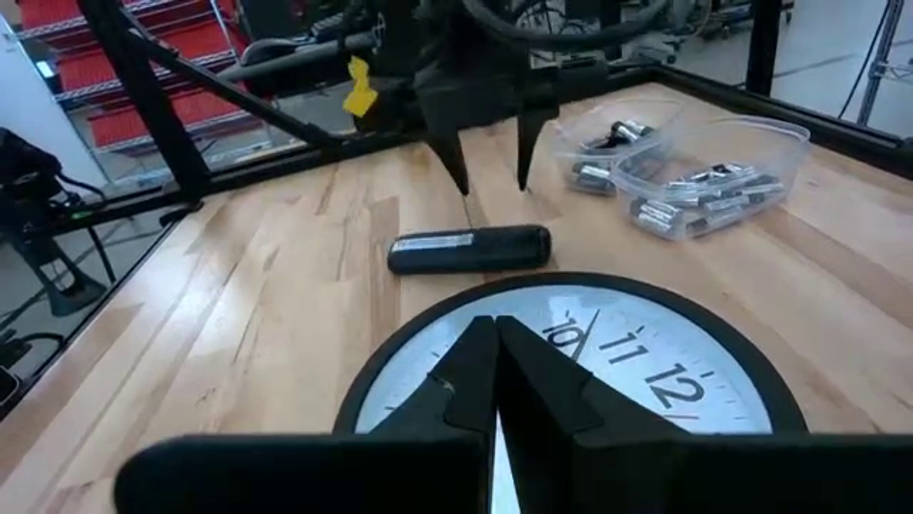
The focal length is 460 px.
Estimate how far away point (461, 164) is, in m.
0.38
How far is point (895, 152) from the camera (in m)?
0.37
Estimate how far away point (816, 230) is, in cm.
32.7
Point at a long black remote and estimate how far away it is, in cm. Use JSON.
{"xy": [500, 249], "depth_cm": 36.6}
